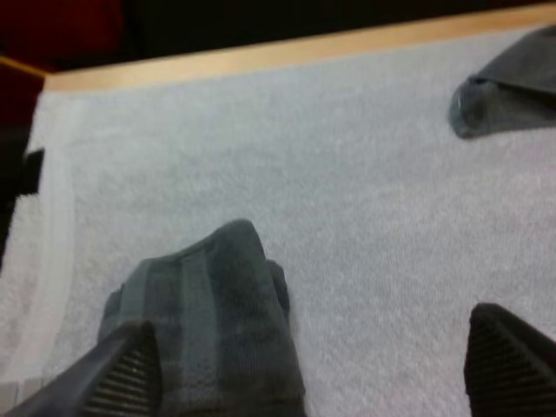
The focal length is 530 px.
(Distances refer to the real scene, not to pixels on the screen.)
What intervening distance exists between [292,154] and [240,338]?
0.25 meters

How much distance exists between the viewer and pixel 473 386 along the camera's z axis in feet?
0.33

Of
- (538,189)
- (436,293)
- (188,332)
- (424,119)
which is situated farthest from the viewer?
(424,119)

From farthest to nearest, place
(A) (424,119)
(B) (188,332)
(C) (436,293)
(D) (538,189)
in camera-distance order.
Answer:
(A) (424,119), (D) (538,189), (C) (436,293), (B) (188,332)

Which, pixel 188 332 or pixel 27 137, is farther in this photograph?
pixel 27 137

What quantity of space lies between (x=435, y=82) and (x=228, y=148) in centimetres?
26.1

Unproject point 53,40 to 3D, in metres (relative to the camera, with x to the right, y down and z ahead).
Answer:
(-0.527, -0.398, 1.193)

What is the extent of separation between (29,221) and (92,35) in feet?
2.61

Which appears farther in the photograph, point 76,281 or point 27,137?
point 27,137

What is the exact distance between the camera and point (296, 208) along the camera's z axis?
0.53m

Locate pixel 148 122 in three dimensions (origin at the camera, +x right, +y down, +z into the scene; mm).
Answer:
(-166, -114, 628)

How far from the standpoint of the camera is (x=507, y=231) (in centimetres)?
49.4

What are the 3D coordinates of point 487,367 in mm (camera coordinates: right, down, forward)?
(35, 26, 93)

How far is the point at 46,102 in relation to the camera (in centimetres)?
66.6

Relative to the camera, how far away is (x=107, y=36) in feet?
3.95

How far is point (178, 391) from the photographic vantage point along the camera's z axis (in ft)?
1.18

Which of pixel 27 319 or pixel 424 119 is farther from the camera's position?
pixel 424 119

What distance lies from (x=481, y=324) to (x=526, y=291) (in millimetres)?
398

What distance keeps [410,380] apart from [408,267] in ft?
0.35

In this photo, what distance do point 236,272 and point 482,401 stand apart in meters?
0.33

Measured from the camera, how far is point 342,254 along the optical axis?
490mm

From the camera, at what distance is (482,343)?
95 mm

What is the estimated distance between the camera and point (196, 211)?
0.54 metres
